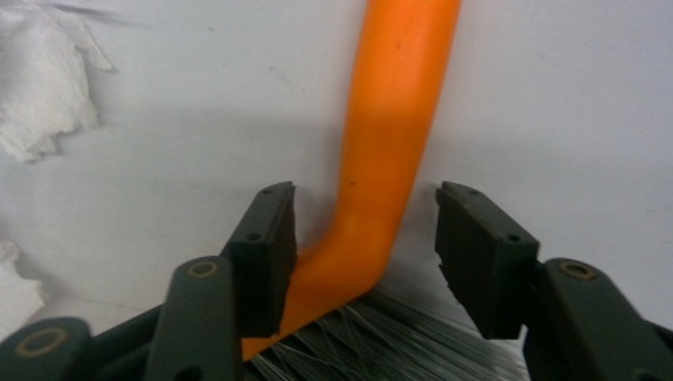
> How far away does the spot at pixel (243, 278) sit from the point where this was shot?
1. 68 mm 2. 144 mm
1
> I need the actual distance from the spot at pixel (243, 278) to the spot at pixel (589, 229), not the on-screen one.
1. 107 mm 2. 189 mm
1
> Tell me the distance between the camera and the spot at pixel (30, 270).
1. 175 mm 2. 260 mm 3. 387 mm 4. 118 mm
4
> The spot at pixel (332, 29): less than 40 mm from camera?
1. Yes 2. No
2
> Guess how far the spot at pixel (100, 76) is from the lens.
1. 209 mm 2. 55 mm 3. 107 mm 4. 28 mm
3
